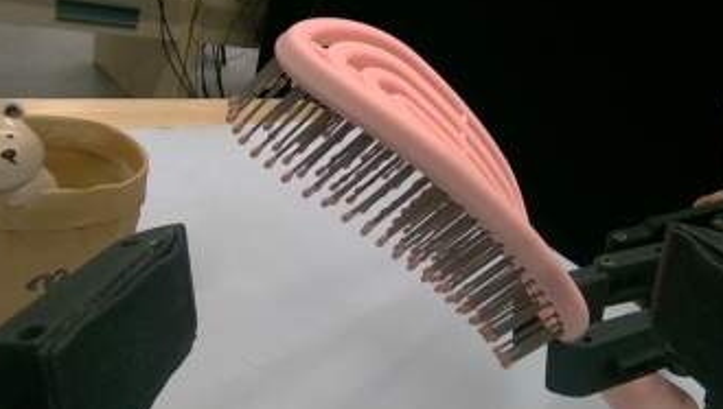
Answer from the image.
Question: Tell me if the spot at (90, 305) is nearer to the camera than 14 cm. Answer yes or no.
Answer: Yes.

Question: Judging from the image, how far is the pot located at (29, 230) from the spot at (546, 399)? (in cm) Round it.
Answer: 30 cm.

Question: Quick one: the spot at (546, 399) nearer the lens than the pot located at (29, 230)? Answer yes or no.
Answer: No.

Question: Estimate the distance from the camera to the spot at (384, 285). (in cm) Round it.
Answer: 34 cm.

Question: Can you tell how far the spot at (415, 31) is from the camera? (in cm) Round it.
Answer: 144 cm.

